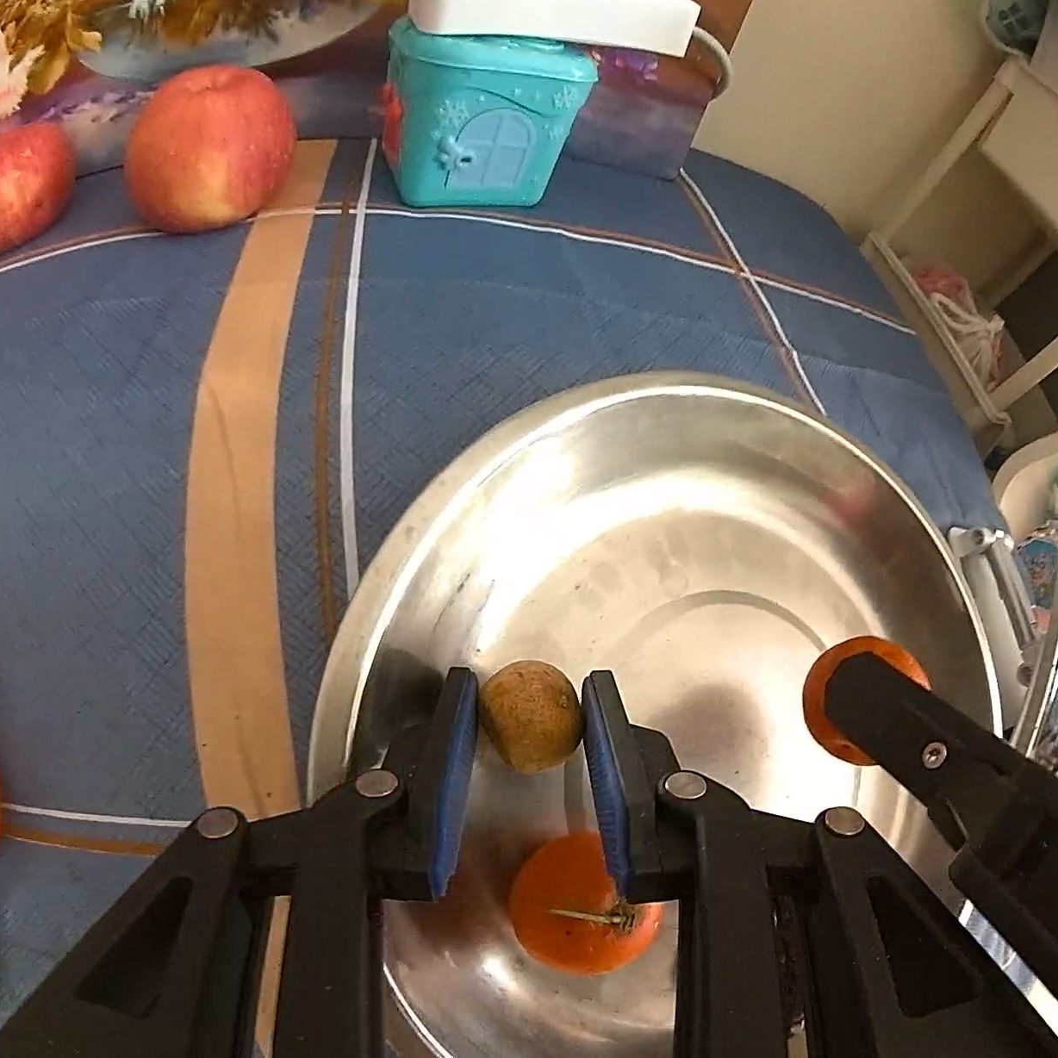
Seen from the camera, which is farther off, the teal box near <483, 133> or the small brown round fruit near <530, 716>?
The teal box
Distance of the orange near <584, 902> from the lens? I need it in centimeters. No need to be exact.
Roughly 9 cm
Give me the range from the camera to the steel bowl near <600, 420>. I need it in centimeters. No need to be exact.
Roughly 14 cm
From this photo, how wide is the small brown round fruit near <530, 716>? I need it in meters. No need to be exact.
Roughly 0.02 m
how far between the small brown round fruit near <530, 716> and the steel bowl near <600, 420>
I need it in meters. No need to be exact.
Roughly 0.08 m
